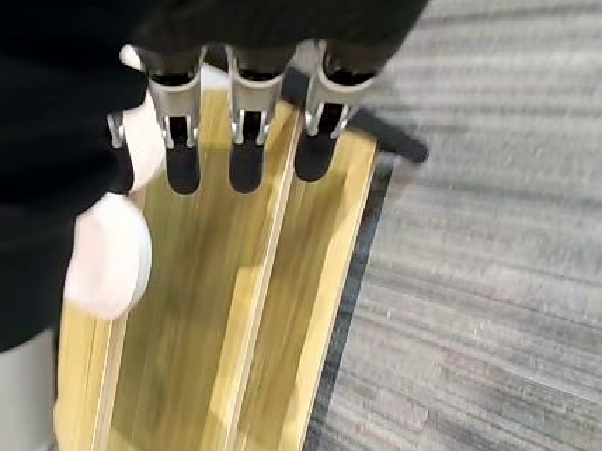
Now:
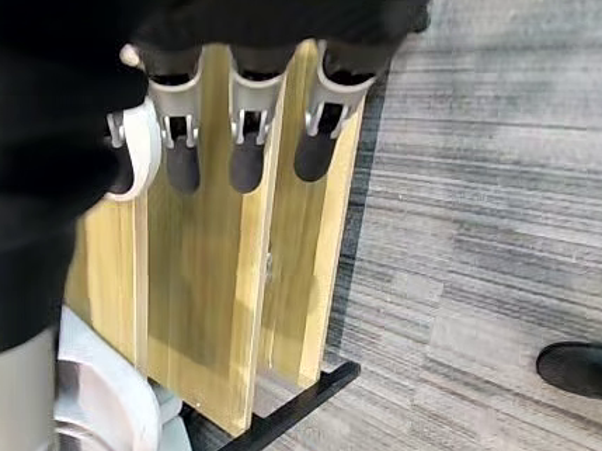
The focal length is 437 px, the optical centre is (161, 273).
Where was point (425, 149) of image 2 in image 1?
[417, 272]
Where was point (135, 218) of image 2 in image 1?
[112, 322]
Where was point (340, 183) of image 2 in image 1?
[331, 293]
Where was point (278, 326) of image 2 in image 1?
[252, 431]
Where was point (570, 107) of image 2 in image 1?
[564, 256]
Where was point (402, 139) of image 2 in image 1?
[394, 258]
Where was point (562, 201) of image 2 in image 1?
[553, 348]
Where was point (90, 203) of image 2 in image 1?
on the gripper
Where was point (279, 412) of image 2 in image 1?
out of view
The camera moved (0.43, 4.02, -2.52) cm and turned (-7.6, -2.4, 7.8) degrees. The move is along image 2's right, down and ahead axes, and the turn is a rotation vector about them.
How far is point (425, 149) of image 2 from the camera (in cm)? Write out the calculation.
Match in image 1: (417, 272)
Lens distortion: small
Corrected for the turn = (417, 272) rotated by (7.6, 2.4, -7.8) degrees = (440, 175)
Disparity in y = 175 - 149 = 26 px
Pixels from centre = 175 - 273 = -98 px
Depth = (focal length * move down - pixels from centre * move ahead) / disparity = (437 * 4.02 - (-98) * (-2.52)) / 26 = (1756.74 - 246.96) / 26 = 1509.78 / 26 = 58.1 cm
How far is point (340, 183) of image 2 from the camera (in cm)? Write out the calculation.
Match in image 1: (331, 293)
Lens distortion: small
Corrected for the turn = (331, 293) rotated by (7.6, 2.4, -7.8) degrees = (351, 210)
Disparity in y = 210 - 183 = 27 px
Pixels from centre = 210 - 273 = -63 px
Depth = (focal length * move down - pixels from centre * move ahead) / disparity = (437 * 4.02 - (-63) * (-2.52)) / 27 = (1756.74 - 158.76) / 27 = 1597.98 / 27 = 59.2 cm
